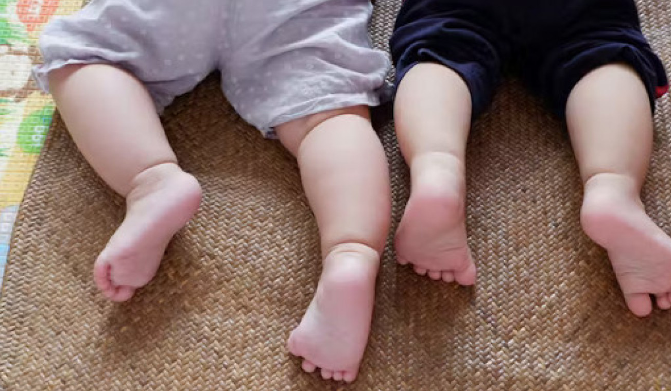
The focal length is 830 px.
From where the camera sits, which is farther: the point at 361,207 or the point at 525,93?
the point at 525,93

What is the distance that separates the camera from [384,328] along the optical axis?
0.94 metres

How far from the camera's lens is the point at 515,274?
3.19 ft

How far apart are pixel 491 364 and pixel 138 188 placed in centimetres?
44

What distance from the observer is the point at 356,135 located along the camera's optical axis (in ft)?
3.17

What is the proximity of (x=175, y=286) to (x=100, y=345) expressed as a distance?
105 millimetres

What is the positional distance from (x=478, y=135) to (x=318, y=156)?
244mm

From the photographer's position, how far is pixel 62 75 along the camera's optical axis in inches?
39.1

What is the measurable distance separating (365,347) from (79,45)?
1.60 feet

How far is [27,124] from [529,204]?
0.68m

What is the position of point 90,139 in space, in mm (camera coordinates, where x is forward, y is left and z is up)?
(962, 282, 65)

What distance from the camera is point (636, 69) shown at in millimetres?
982

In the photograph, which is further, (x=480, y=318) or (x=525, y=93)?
(x=525, y=93)

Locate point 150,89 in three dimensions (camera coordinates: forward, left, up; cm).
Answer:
(104, 23, 13)

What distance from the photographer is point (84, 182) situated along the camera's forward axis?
41.1 inches

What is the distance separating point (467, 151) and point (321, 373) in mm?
351

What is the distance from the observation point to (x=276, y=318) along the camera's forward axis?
94cm

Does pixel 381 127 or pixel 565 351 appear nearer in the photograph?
pixel 565 351

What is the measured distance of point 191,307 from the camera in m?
0.95

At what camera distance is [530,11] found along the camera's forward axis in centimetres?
101

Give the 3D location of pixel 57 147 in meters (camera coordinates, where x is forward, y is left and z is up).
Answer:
(1.07, 0.36, 0.06)
